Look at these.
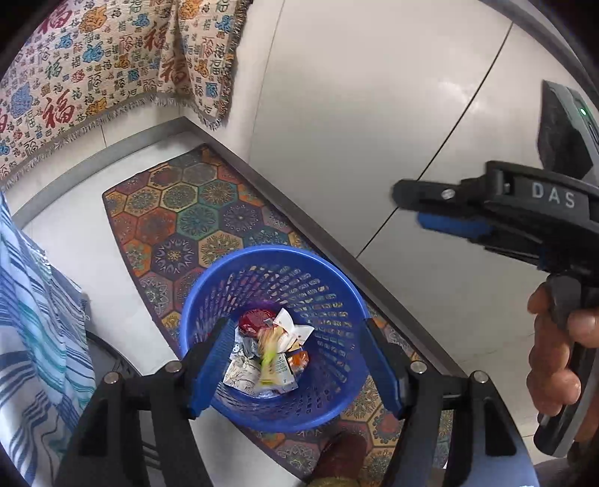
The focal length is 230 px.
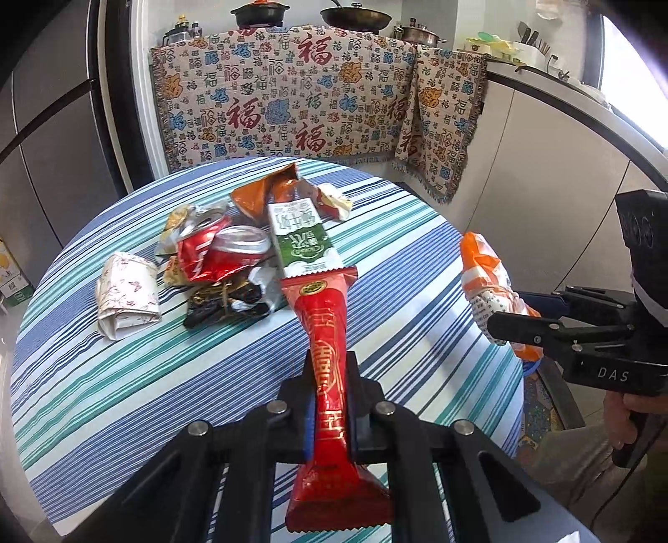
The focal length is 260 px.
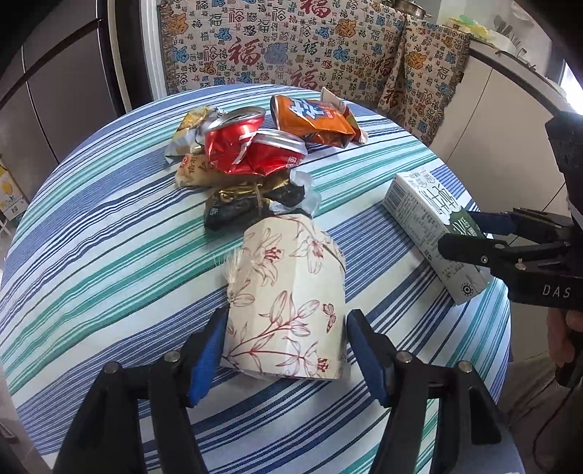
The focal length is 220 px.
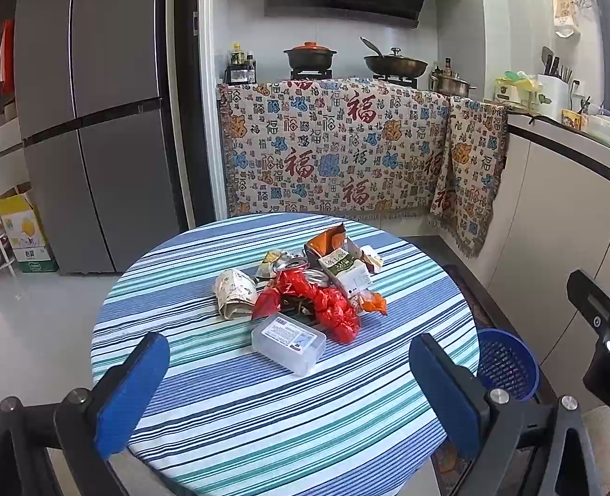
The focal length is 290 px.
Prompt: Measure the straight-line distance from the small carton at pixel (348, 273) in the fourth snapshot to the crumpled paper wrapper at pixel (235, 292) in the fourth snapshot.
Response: approx. 170 mm

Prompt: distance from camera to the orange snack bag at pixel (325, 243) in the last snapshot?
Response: approx. 533 mm

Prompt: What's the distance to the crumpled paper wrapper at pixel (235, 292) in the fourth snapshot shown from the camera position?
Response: approx. 426 mm

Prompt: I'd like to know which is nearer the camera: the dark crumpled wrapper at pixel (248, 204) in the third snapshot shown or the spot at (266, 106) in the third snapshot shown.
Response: the dark crumpled wrapper at pixel (248, 204) in the third snapshot shown

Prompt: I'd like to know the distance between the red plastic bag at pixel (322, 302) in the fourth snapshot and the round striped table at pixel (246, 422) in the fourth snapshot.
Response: approx. 190 mm

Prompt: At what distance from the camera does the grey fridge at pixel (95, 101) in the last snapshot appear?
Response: approx. 836 mm

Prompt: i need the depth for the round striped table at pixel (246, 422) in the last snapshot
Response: approx. 284 mm

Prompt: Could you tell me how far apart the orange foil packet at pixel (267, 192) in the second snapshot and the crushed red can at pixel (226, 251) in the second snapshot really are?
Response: approx. 95 mm

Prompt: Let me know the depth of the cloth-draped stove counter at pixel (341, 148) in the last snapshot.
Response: approx. 1094 mm

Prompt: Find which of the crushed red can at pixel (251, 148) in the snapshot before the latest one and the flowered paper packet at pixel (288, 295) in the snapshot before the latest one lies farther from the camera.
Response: the crushed red can

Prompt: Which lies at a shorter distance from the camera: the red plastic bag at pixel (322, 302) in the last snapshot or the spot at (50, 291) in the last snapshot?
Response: the red plastic bag at pixel (322, 302) in the last snapshot

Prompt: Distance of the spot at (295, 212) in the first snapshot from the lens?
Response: approx. 649 mm

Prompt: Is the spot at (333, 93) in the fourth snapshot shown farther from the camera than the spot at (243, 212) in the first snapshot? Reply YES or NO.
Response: YES

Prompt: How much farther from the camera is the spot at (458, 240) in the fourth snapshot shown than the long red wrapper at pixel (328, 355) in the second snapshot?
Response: 1049 mm

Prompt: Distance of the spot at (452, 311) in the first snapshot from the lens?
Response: approx. 403 mm

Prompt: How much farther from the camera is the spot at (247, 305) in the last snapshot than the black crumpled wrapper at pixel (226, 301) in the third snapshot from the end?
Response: 247 mm

